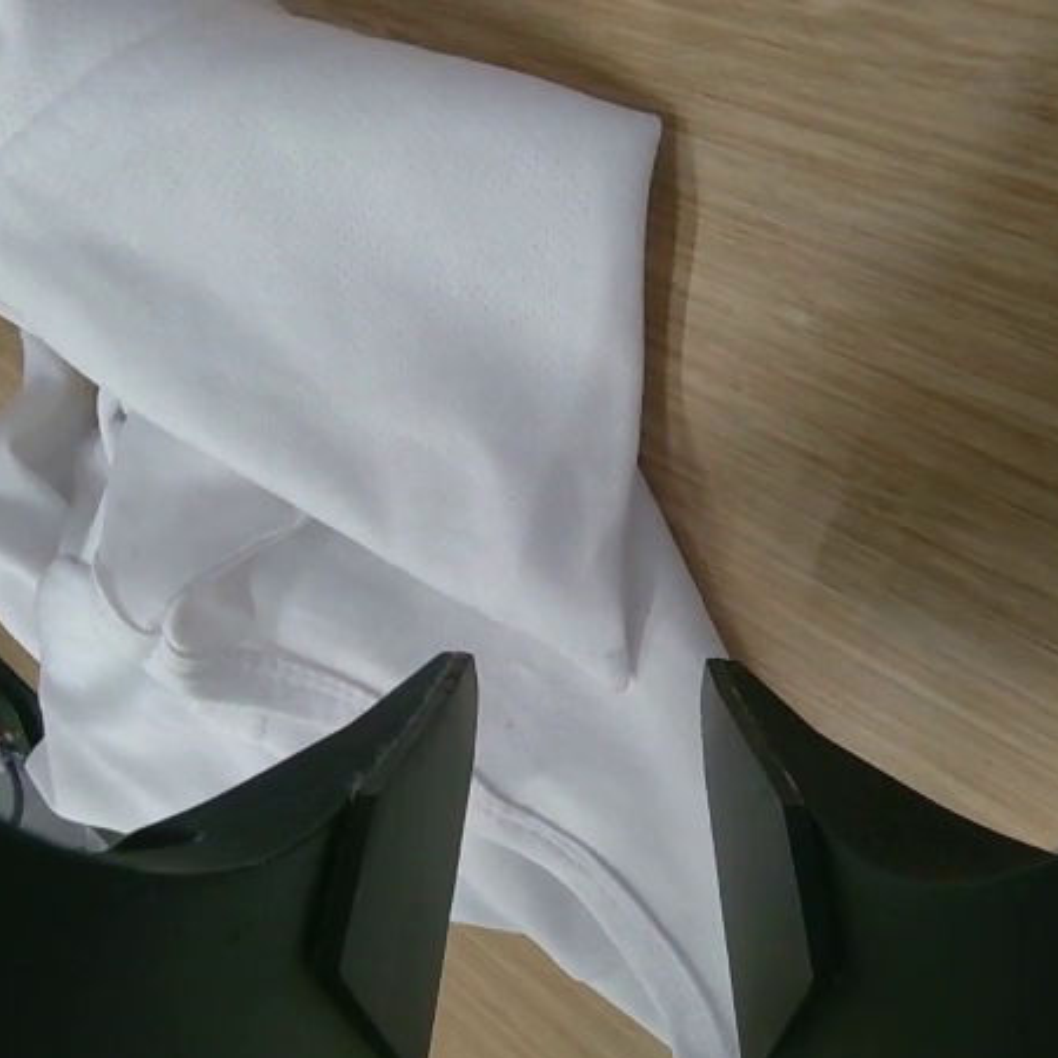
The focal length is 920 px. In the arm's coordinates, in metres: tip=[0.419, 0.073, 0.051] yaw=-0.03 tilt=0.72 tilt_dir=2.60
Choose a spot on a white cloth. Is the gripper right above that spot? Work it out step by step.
White cloth: at (318, 271)
Where the gripper would land: (699, 583)
Error right in the image ≈ -0.058 m
Error up in the image ≈ 0.055 m
Image right, in the arm's axes = (cos(yaw), sin(yaw)) = (cos(-0.03), sin(-0.03)) = (1.000, -0.030)
Image up, in the arm's axes = (-sin(yaw), cos(yaw)) = (0.030, 1.000)
Move = error right × image right + error up × image up = -0.058 × (1.000, -0.030) + 0.055 × (0.030, 1.000) = (-0.056, 0.057) m
Target = tip + move = (0.419, 0.073) + (-0.056, 0.057) = (0.363, 0.130) m
Distance to move = √((-0.056)² + 0.057²) = 0.080 m
Lined up (within 0.02 m)? 0.080 ≥ 0.02, so no
